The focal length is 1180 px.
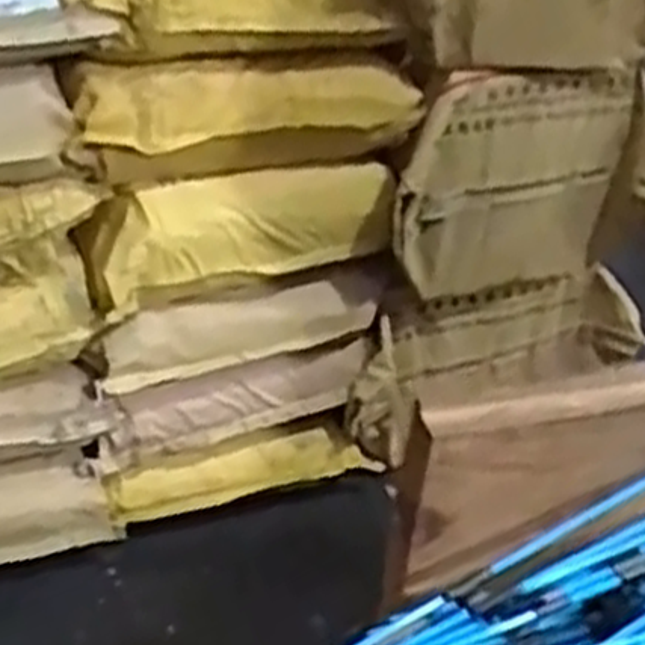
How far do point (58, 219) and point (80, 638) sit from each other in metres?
0.512

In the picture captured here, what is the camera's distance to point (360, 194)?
58.19 inches

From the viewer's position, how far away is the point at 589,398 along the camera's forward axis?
0.446m

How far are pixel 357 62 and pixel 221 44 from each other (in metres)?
0.171

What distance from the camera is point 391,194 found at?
4.682ft

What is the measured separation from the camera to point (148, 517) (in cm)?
151.7

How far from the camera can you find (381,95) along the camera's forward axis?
1.417m

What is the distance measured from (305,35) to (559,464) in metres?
1.009

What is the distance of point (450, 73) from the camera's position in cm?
140.0

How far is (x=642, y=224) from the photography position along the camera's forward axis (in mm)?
1616

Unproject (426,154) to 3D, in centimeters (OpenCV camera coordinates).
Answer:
(12.7, -20.5, 144.1)

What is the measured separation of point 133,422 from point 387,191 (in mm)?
424

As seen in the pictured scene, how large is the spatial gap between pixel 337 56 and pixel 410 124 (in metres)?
0.121

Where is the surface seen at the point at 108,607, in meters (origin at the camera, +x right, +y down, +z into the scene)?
(-0.267, 0.356, 1.457)

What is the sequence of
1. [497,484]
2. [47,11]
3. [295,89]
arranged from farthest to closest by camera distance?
1. [295,89]
2. [47,11]
3. [497,484]

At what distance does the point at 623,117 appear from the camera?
1.582 metres

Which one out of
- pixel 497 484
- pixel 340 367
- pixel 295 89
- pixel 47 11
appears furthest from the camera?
pixel 340 367

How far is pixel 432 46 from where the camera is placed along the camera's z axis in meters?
1.378

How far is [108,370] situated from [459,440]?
3.395 feet

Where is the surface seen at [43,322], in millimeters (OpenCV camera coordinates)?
(-327, 0, 1363)

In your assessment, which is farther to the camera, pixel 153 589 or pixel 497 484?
pixel 153 589

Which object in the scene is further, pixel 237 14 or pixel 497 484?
pixel 237 14

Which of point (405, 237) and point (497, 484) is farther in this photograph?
point (405, 237)
